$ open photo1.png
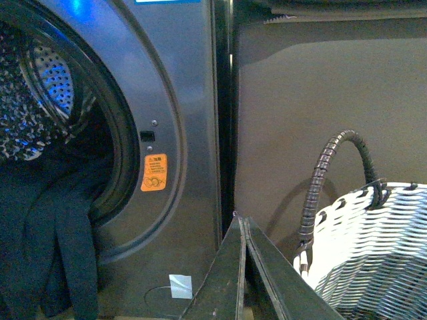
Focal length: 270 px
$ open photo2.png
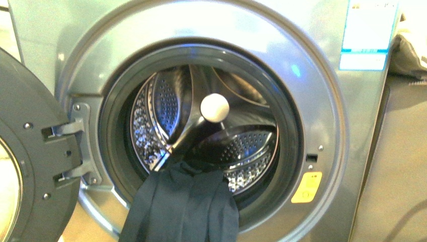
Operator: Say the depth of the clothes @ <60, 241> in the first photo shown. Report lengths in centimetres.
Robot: 43.2 cm
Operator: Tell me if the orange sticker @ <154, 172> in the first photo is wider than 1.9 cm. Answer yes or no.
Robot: yes
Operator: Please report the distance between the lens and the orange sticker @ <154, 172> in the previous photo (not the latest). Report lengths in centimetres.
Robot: 37.3 cm
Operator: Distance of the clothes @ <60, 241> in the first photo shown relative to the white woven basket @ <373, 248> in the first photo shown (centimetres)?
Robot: 47.5 cm
